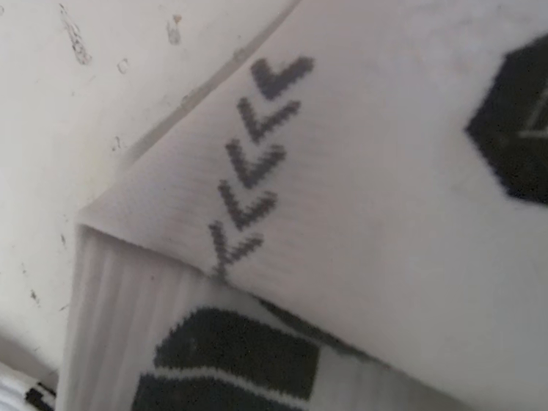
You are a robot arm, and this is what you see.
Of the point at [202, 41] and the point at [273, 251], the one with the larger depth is the point at [202, 41].
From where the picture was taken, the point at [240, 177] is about 10.2 cm away.
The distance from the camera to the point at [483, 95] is 9.8 cm.
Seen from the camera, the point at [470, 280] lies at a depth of 8.5 cm.
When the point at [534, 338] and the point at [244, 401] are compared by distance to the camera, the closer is the point at [534, 338].
